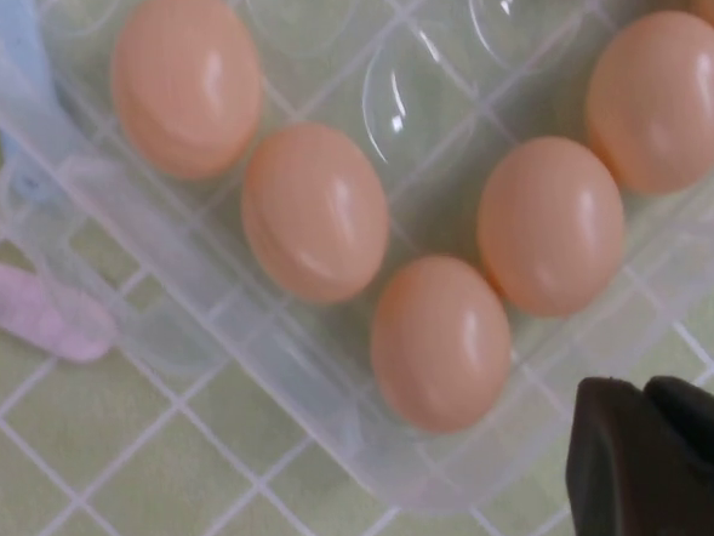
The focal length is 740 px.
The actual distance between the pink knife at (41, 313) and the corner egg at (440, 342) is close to 149 mm.
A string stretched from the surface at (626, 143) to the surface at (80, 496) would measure 231 mm.
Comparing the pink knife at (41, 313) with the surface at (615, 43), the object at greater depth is the pink knife at (41, 313).
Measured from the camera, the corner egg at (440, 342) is 221 mm away.
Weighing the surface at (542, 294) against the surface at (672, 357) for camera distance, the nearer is the surface at (542, 294).
